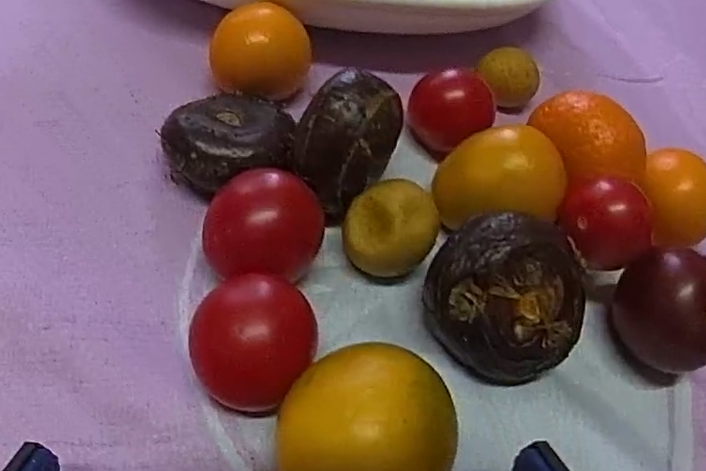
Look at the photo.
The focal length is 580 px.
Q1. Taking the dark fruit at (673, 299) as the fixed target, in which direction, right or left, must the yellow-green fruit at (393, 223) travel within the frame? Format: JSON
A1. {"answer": "right"}

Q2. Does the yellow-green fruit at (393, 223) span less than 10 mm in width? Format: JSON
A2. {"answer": false}

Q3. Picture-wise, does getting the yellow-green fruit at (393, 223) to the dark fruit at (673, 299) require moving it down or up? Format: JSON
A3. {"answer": "down"}

